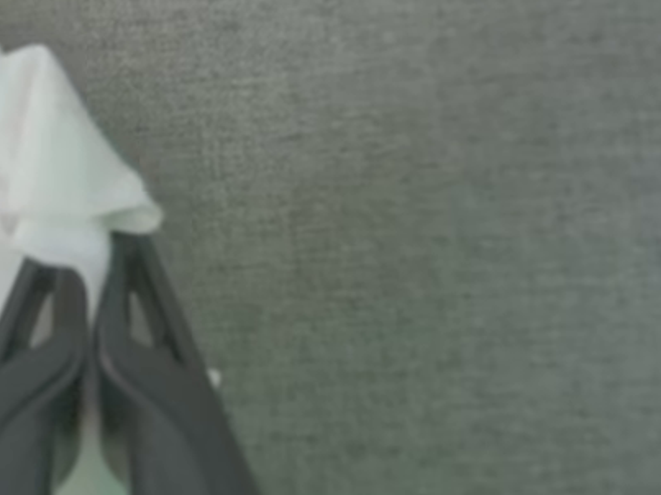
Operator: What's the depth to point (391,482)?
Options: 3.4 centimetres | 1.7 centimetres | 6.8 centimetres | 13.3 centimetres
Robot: 13.3 centimetres
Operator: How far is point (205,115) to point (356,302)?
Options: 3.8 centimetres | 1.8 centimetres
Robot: 3.8 centimetres
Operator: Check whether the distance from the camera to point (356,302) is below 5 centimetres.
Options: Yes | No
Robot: No
